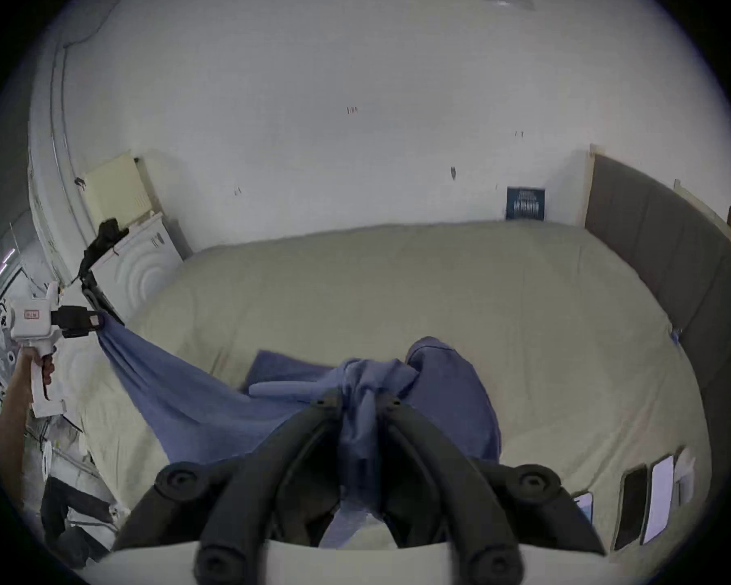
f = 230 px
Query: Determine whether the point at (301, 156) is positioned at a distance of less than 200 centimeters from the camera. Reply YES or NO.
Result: YES
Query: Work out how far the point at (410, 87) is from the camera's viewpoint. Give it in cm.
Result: Maybe 58.1 centimeters.
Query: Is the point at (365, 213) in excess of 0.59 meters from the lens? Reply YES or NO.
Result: YES
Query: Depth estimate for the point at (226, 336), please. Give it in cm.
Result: Its depth is about 53.1 centimeters.
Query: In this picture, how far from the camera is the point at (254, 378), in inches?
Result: Depth: 16.4 inches.
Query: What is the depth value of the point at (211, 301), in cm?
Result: About 68.5 centimeters.
